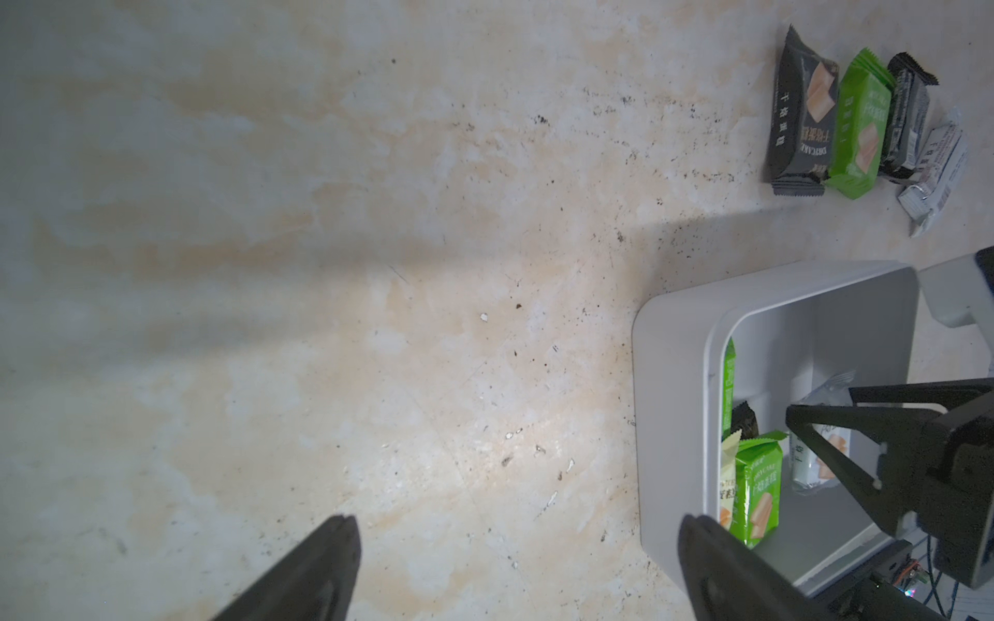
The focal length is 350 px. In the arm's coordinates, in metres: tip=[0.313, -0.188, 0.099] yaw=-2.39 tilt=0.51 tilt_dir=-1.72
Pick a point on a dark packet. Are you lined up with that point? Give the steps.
Dark packet: pixel (805, 93)
Going straight down, the gripper lands at: (432, 399)
Offset right in the picture ≈ 0.232 m
Offset up in the picture ≈ 0.158 m
Picture right, in the arm's axes = (cos(yaw), sin(yaw)) = (cos(-2.39), sin(-2.39)) = (-0.731, -0.683)
Picture up, in the arm's axes = (-sin(yaw), cos(yaw)) = (0.683, -0.731)
Move = offset right × picture right + offset up × picture up = 0.232 × (-0.731, -0.683) + 0.158 × (0.683, -0.731) = (-0.062, -0.274) m
New position = tip + move = (0.313, -0.188) + (-0.062, -0.274) = (0.251, -0.462) m
Distance to move = √((-0.062)² + (-0.274)²) = 0.281 m
Lined up (within 0.02 m)? 0.281 ≥ 0.02, so no
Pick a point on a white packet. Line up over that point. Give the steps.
White packet: pixel (813, 477)
Going straight down, the gripper lands at: (432, 399)
Offset right in the picture ≈ 0.276 m
Offset up in the picture ≈ -0.088 m
Picture right, in the arm's axes = (cos(yaw), sin(yaw)) = (cos(-2.39), sin(-2.39)) = (-0.731, -0.683)
Picture up, in the arm's axes = (-sin(yaw), cos(yaw)) = (0.683, -0.731)
Move = offset right × picture right + offset up × picture up = 0.276 × (-0.731, -0.683) + (-0.088) × (0.683, -0.731) = (-0.262, -0.124) m
New position = tip + move = (0.313, -0.188) + (-0.262, -0.124) = (0.051, -0.312) m
Distance to move = √((-0.262)² + (-0.124)²) = 0.290 m
Lined up before the move (within 0.02 m)? 0.290 ≥ 0.02, so no
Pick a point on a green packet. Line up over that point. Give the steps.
Green packet: pixel (867, 85)
Going straight down, the gripper lands at: (432, 399)
Offset right in the picture ≈ 0.299 m
Offset up in the picture ≈ 0.174 m
Picture right, in the arm's axes = (cos(yaw), sin(yaw)) = (cos(-2.39), sin(-2.39)) = (-0.731, -0.683)
Picture up, in the arm's axes = (-sin(yaw), cos(yaw)) = (0.683, -0.731)
Move = offset right × picture right + offset up × picture up = 0.299 × (-0.731, -0.683) + 0.174 × (0.683, -0.731) = (-0.100, -0.331) m
New position = tip + move = (0.313, -0.188) + (-0.100, -0.331) = (0.213, -0.519) m
Distance to move = √((-0.100)² + (-0.331)²) = 0.346 m
Lined up before the move (within 0.02 m)? 0.346 ≥ 0.02, so no
